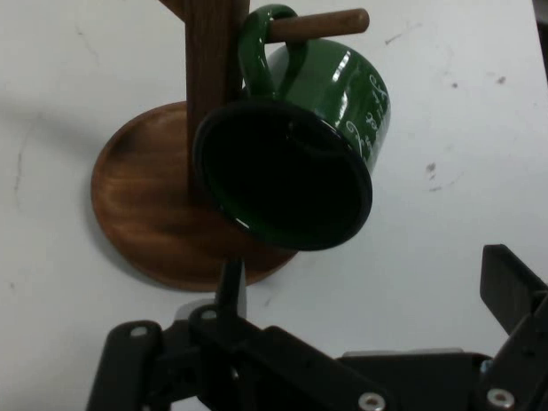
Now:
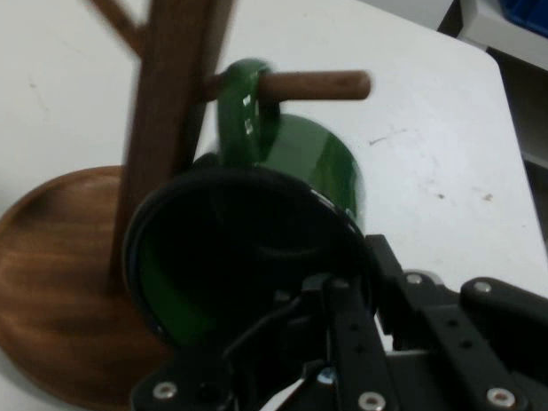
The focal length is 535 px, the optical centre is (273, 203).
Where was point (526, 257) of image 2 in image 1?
[535, 131]
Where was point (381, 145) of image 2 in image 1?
[398, 44]
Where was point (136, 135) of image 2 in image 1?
[192, 80]
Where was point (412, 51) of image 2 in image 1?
out of view
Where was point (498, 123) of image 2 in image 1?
[511, 5]
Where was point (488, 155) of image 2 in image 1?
[501, 39]
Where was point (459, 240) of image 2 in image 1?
[473, 123]
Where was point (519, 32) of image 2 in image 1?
out of view
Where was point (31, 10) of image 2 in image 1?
out of view
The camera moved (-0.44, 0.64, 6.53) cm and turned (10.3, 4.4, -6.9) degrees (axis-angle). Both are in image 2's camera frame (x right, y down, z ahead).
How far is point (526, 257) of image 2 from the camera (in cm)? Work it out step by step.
In image 1: (535, 131)
Lens distortion: small
Without the rotation = (535, 131) rotated by (-10.3, -4.4, 6.9) degrees = (486, 257)
Parallax in x = 486 - 526 = -40 px
Pixels from centre = 486 - 273 = 213 px
Depth = (focal length * move right - pixels from centre * move ahead) / parallax = (535 * (-0.44) - 213 * 6.53) / (-40) = (-235.4 - 1390.89) / (-40) = -1626.29 / (-40) = 40.7 cm
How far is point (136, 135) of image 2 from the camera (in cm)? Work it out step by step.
In image 1: (192, 80)
Lens distortion: small
Without the rotation = (192, 80) rotated by (-10.3, -4.4, 6.9) degrees = (162, 166)
Parallax in y = 166 - 135 = 31 px
Pixels from centre = 166 - 203 = -37 px
Depth = (focal length * move down - pixels from centre * move ahead) / parallax = (535 * 0.64 - (-37) * 6.53) / 31 = (342.4 - (-241.61)) / 31 = 584.01 / 31 = 18.8 cm
